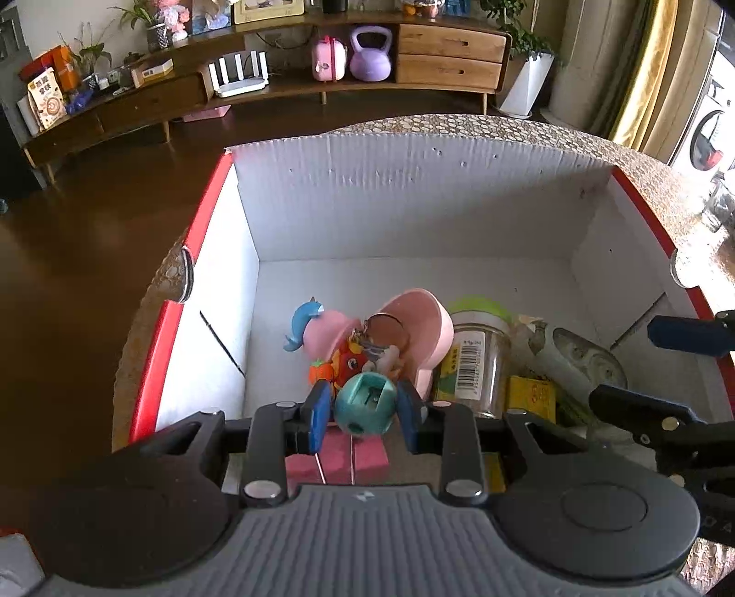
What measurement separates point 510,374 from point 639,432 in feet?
0.32

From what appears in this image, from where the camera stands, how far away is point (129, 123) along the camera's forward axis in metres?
1.17

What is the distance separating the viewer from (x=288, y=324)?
0.24m

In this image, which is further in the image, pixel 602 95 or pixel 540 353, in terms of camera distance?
pixel 602 95

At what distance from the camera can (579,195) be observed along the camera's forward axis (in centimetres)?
21.6

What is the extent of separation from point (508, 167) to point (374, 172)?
0.296 feet

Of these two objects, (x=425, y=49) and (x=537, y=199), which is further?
(x=425, y=49)

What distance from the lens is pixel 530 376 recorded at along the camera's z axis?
7.40 inches

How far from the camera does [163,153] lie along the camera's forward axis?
1.30 metres

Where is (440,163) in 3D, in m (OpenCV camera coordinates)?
(0.049, -0.091, 0.204)

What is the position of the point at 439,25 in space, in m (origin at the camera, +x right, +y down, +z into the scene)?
(0.316, -1.172, 1.054)

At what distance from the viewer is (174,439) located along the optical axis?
0.250ft

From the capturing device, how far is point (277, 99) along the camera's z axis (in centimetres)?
152.3

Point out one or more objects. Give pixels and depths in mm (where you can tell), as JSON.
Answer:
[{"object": "glass jar", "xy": [478, 363]}, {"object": "white cardboard box", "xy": [391, 207], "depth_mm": 231}, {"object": "pink scoop", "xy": [418, 322], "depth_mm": 180}, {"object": "small teal ball-shaped toy", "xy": [365, 404], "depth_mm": 155}, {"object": "plush toy", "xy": [331, 340], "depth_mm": 197}]

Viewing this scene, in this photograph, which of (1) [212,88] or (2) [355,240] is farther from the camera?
(1) [212,88]

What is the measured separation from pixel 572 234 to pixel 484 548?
27.8 cm

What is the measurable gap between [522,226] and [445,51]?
4.576 feet

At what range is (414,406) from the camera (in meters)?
0.11
